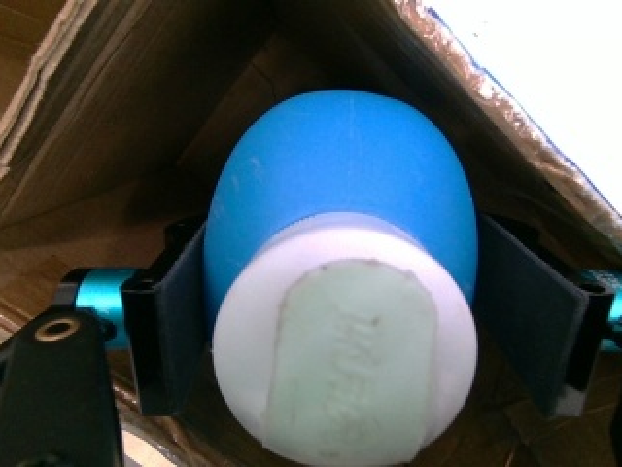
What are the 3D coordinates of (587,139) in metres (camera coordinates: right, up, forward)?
(0.150, 0.051, 0.228)

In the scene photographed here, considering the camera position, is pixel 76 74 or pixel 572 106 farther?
pixel 572 106

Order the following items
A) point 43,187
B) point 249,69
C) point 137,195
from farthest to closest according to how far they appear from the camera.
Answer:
point 249,69 > point 137,195 > point 43,187

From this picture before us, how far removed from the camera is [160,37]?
0.103 meters

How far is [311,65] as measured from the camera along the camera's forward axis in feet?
0.716

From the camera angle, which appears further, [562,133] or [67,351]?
[562,133]

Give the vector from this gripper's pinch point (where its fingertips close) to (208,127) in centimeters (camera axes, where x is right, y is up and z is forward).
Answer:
(-6.5, 6.5, 11.5)

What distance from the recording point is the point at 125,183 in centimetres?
16.7

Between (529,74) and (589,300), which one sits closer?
(589,300)

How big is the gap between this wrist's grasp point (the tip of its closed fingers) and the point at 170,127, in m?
0.102

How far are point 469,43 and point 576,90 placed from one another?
6.2cm

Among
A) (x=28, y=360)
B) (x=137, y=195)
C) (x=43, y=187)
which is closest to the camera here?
(x=28, y=360)

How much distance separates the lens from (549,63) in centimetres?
21.9

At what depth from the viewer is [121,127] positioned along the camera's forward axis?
0.121 metres

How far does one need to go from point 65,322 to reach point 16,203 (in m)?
0.045

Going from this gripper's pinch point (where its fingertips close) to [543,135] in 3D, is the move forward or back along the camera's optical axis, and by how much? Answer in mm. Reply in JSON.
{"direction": "back", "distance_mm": 43}

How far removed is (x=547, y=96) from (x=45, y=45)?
9.17 inches

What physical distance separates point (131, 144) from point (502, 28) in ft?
0.628

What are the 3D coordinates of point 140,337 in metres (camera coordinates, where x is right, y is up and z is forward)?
(-0.029, -0.018, 0.071)

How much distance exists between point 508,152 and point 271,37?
16.9cm

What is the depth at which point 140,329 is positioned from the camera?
7.1 centimetres

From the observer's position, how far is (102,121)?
0.105m

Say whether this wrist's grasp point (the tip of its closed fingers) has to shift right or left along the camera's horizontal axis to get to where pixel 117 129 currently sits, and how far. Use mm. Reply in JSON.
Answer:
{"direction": "left", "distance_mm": 64}

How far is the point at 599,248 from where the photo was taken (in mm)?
73

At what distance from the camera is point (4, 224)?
98mm

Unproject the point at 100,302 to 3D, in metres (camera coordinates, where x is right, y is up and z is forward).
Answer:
(-0.037, -0.012, 0.074)
